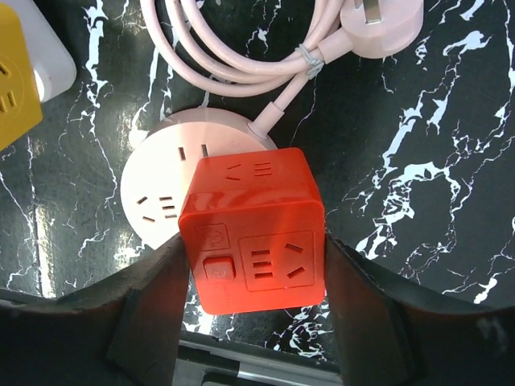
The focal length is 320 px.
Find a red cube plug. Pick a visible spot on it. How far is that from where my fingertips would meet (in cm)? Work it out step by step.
Where the fingertips would meet: pixel (256, 237), depth ≈ 14.9 cm
Red cube plug: pixel (253, 227), depth ≈ 12.7 cm
Forward = object depth - fingertip depth = 12.7 - 14.9 = -2.2 cm
Right of the fingertips ≈ -0.1 cm
Down from the fingertips ≈ -0.7 cm
Straight-line distance = √(forward² + right² + down²) = √((-2.2)² + (-0.1)² + (-0.7)²) = 2.3 cm
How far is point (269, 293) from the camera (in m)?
0.143
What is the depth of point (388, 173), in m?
0.209
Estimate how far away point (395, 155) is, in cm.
20.3
